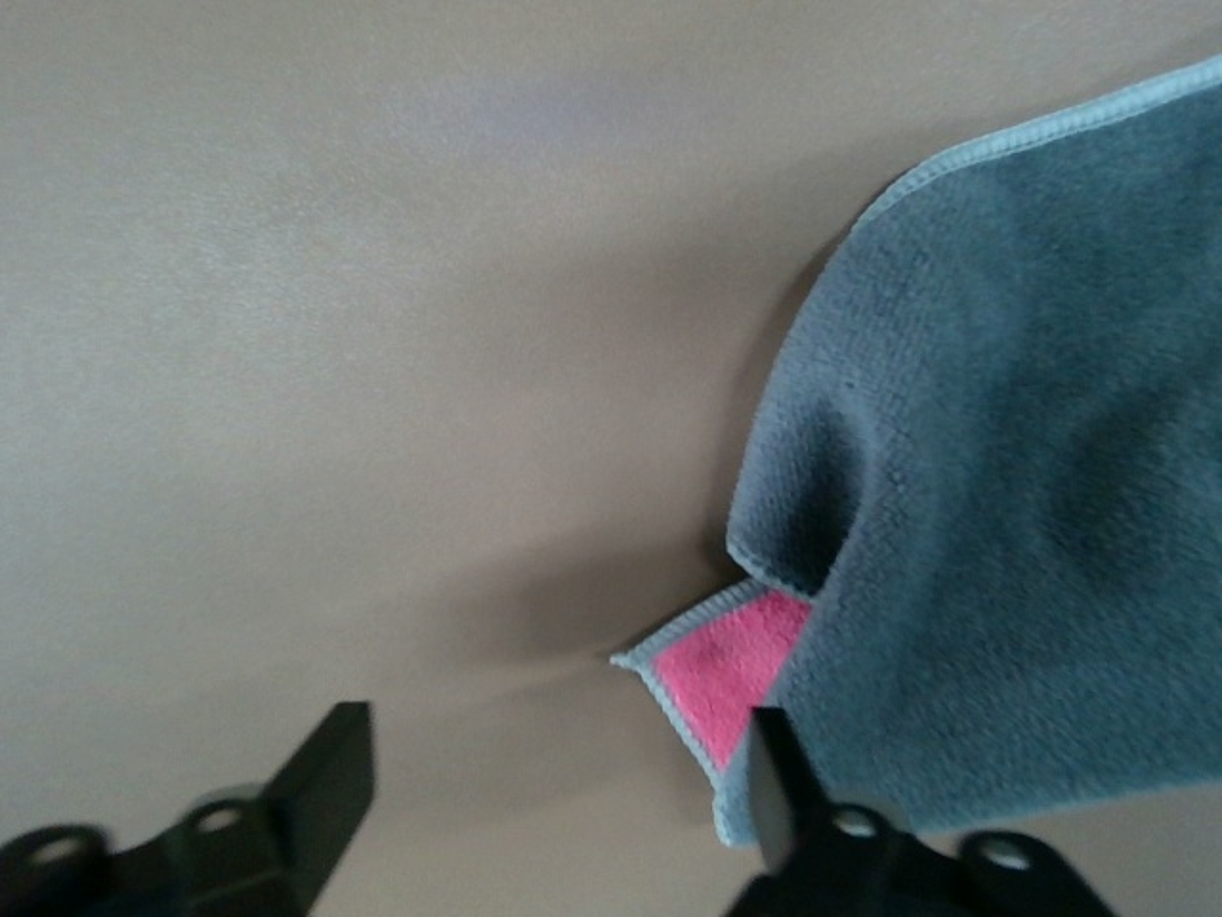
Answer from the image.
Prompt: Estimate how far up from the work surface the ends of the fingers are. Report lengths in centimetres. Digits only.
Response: 3.4

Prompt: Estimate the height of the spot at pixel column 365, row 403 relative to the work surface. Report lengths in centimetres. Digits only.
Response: 0.0

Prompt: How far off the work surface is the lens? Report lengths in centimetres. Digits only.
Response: 17.7

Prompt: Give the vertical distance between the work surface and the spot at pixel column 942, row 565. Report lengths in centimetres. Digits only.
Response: 3.3

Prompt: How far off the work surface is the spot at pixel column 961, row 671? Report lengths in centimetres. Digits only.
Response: 3.8

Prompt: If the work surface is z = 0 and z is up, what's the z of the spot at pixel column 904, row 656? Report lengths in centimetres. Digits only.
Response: 3.6

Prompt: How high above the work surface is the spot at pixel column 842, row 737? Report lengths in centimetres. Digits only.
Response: 3.8

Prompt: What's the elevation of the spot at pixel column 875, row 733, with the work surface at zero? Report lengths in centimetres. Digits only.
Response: 3.8

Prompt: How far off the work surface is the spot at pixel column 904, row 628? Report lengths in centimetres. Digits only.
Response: 3.6

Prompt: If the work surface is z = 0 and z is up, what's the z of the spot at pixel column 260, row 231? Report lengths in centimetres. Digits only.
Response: 0.0

